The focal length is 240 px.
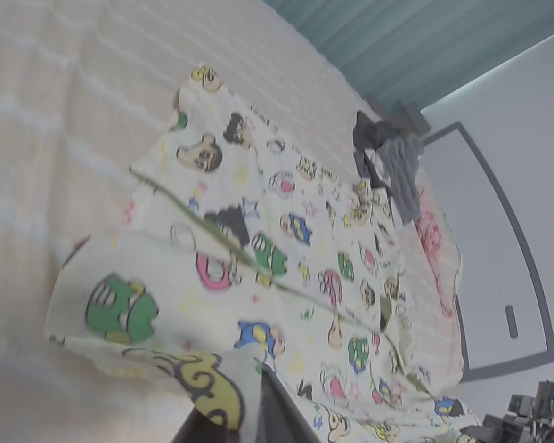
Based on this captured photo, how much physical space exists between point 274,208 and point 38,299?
9.80 inches

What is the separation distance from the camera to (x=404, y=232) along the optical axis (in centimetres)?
73.3

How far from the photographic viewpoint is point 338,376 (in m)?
0.255

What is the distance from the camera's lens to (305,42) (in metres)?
0.999

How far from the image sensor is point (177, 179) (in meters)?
0.195

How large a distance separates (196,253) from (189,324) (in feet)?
0.174

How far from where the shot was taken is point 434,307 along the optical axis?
2.361ft

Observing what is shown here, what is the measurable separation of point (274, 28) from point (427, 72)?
1.332m

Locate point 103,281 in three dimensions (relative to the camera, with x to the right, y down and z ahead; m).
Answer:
(-0.099, 0.034, 0.117)

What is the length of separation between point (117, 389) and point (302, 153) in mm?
383

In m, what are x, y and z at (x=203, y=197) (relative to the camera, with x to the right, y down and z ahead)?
(-0.063, -0.022, 0.204)

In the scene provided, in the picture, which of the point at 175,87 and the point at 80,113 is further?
the point at 175,87

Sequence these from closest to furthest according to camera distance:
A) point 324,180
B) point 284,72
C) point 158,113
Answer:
point 158,113, point 324,180, point 284,72

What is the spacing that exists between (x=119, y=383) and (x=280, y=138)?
361 mm

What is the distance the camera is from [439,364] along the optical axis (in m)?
0.608

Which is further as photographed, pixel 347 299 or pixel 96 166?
pixel 347 299

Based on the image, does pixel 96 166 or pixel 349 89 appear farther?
pixel 349 89

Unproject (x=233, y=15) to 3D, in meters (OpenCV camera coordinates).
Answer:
(-0.097, -0.553, 0.532)

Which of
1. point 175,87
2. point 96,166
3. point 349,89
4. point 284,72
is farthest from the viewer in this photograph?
point 349,89

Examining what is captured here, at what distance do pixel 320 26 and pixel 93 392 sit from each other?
1.718m

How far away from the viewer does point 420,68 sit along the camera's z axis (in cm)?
143.4

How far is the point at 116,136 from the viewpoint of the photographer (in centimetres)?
18.0

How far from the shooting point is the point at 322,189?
1.307ft
